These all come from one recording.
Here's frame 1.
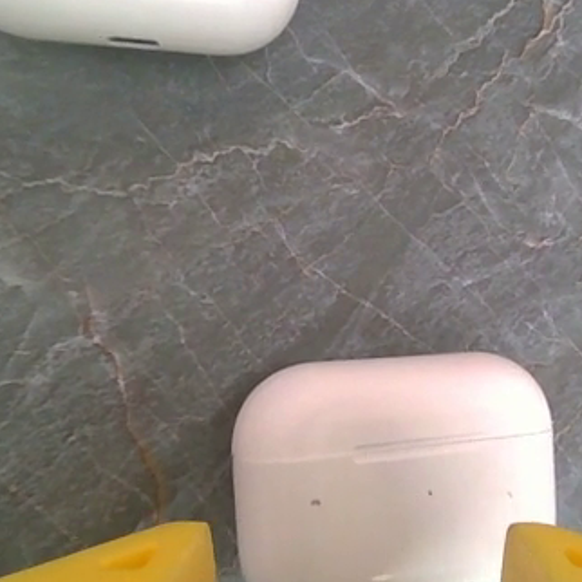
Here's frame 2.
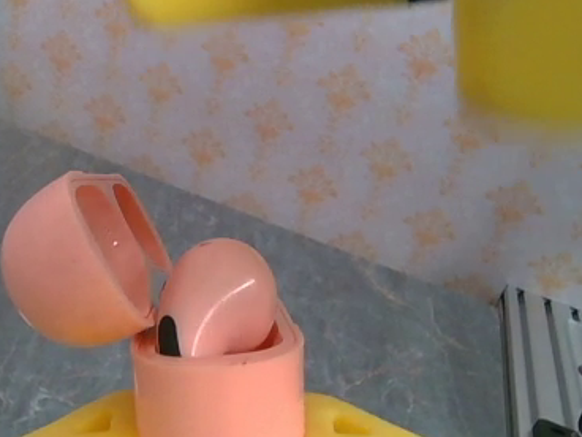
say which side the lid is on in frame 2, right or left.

Left.

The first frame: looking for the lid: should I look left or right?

Right.

